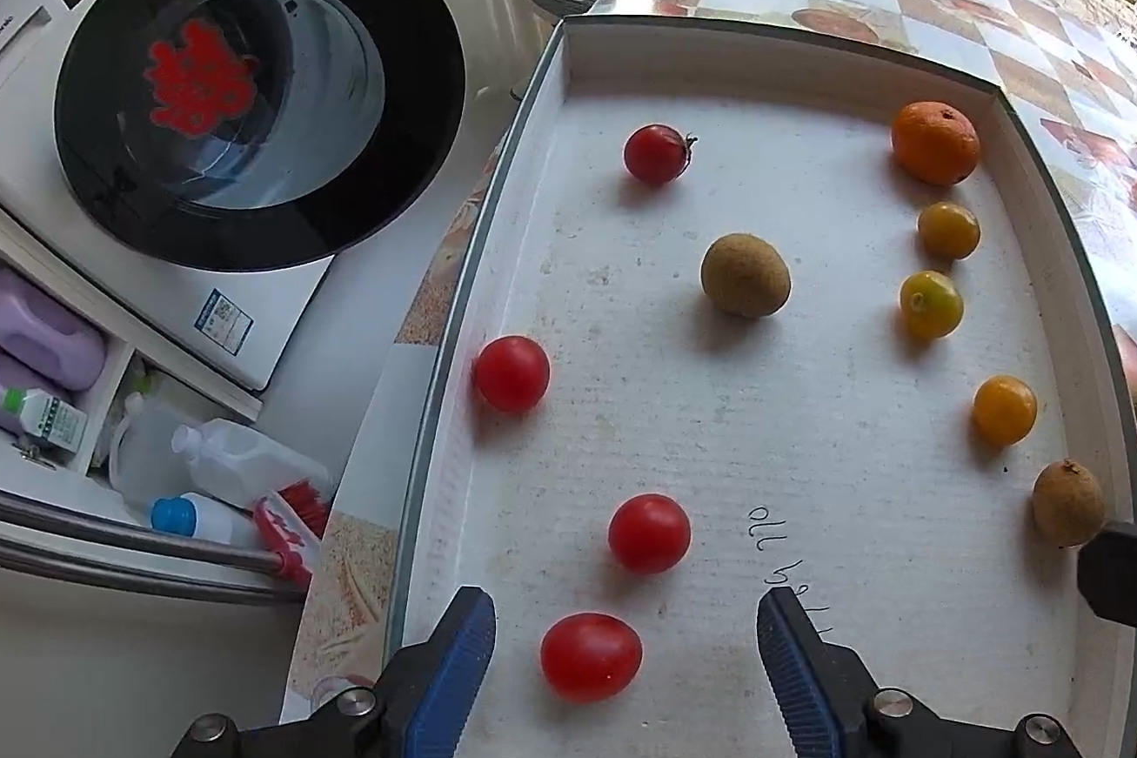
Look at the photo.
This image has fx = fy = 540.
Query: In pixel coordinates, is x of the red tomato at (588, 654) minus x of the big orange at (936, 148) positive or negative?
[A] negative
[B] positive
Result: [A] negative
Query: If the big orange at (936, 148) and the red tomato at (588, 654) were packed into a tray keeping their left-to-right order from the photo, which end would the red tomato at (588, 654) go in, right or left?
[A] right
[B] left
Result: [B] left
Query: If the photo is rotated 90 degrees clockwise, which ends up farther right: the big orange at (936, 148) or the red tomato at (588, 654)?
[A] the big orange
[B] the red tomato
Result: [A] the big orange
